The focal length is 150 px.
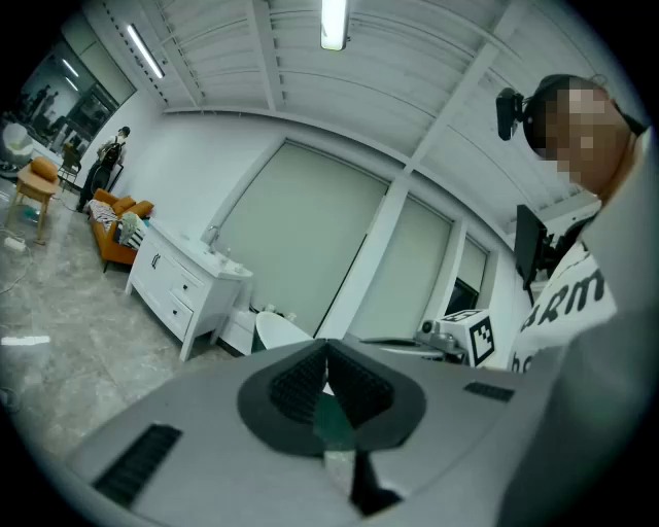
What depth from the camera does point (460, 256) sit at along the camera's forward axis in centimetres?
153.3

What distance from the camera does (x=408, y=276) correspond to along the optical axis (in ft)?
5.451

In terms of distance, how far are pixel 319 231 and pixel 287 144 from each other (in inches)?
56.03

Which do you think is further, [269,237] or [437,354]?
[269,237]

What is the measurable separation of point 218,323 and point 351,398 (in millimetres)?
1642

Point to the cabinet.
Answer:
[177, 283]

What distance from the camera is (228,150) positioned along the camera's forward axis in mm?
1597

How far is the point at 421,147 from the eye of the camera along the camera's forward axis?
1256mm

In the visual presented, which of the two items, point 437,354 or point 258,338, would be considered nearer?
point 437,354

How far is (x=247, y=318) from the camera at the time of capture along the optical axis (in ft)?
4.356

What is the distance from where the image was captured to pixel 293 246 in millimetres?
1652

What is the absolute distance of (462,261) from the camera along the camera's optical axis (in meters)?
1.701

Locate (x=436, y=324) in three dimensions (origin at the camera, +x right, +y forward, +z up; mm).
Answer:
(150, 182, -85)

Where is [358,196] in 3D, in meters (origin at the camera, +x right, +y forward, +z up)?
(0.377, 1.780, 0.827)

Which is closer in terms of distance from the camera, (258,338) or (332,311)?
(258,338)

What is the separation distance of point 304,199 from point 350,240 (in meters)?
0.727

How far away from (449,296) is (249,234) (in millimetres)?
2354

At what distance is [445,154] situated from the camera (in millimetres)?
1252
